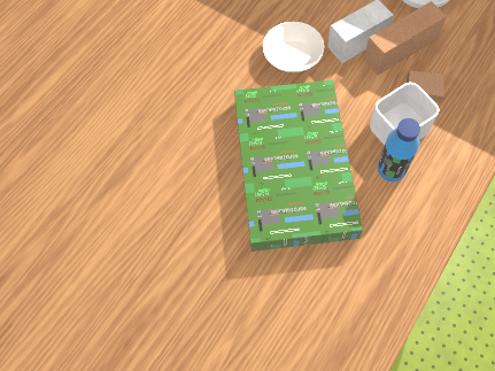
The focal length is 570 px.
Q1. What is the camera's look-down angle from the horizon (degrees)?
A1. 66°

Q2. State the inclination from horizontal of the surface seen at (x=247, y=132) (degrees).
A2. 0°

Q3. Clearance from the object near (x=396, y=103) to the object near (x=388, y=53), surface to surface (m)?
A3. 0.06 metres

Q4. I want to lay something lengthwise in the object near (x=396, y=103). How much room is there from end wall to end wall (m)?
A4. 0.08 metres

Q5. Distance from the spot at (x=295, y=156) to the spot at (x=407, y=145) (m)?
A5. 0.17 metres

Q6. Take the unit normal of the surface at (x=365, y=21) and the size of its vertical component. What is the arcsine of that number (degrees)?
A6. 89°

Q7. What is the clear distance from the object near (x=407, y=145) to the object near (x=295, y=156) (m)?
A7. 0.05 metres

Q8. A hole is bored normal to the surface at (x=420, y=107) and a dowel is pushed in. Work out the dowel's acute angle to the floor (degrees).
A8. 1°

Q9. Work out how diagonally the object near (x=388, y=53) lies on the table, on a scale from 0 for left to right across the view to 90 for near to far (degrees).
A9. 33°

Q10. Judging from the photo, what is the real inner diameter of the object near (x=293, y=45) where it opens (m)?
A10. 0.10 metres

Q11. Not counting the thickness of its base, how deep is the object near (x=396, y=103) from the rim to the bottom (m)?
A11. 0.06 metres

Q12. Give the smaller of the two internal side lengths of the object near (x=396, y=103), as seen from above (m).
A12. 0.07 metres

